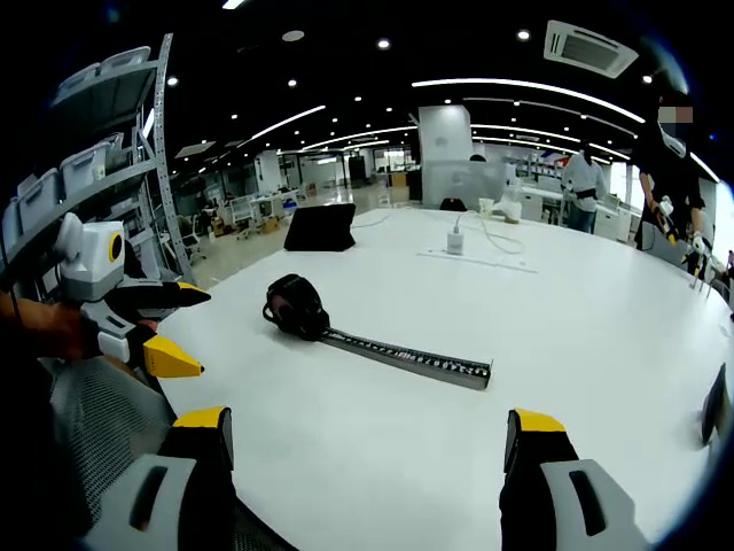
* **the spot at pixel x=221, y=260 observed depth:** 330 cm
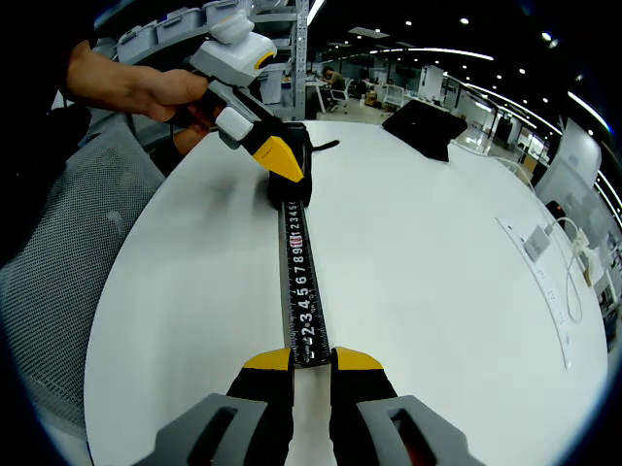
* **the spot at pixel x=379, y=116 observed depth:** 366 cm
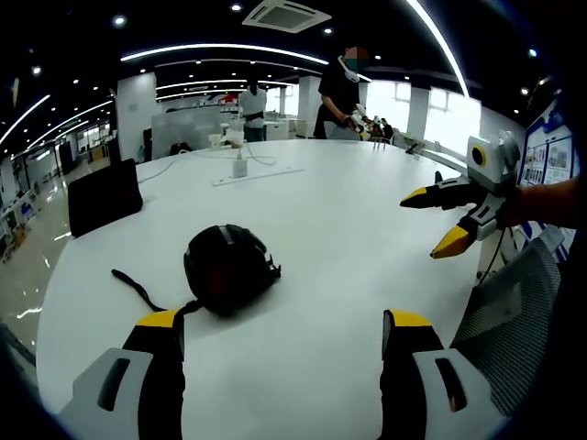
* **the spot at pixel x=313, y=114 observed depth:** 555 cm
